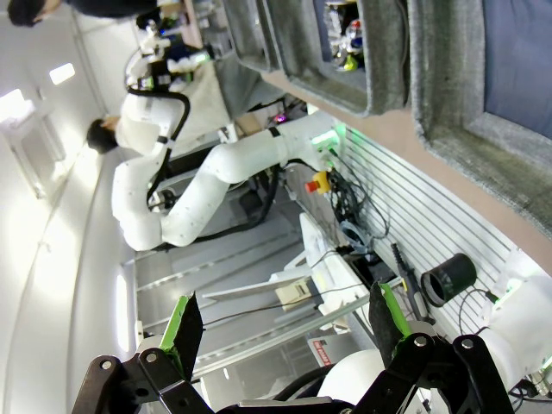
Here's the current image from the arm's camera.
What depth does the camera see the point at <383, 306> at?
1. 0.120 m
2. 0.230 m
1
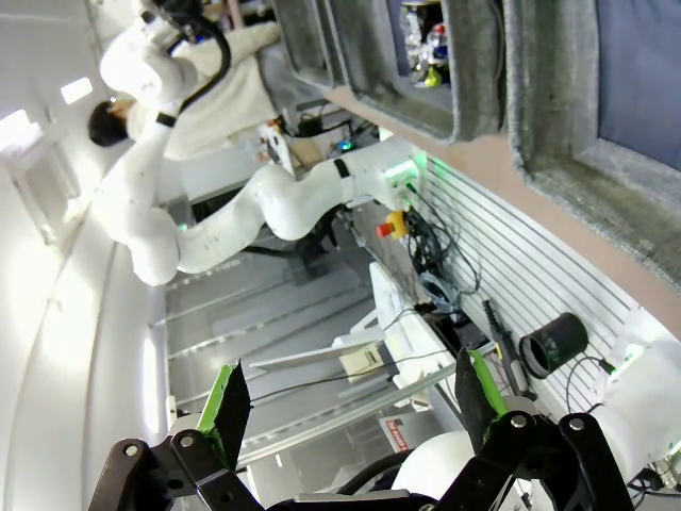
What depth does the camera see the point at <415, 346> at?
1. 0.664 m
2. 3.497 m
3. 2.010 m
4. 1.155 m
4
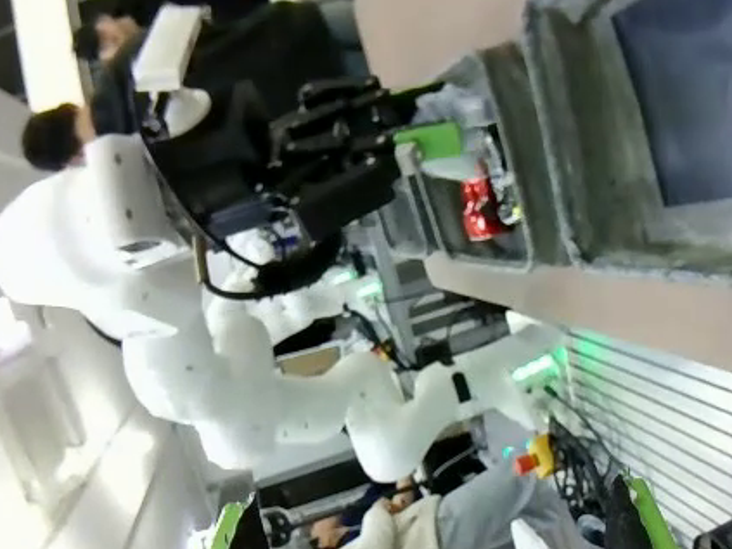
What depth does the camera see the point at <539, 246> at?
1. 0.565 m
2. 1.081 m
1
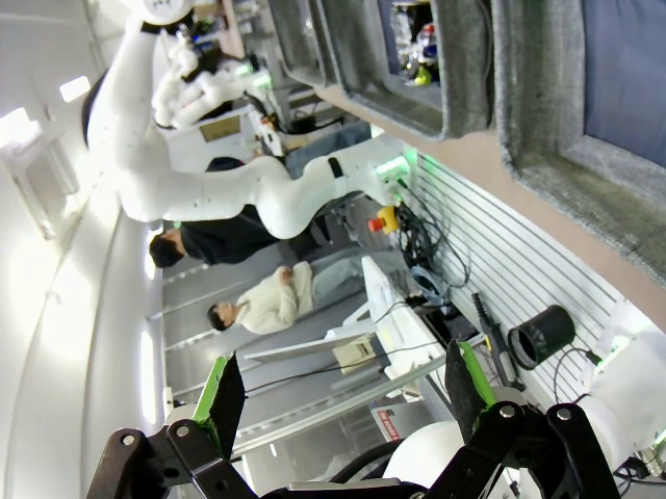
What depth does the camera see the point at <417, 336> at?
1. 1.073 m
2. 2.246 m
1
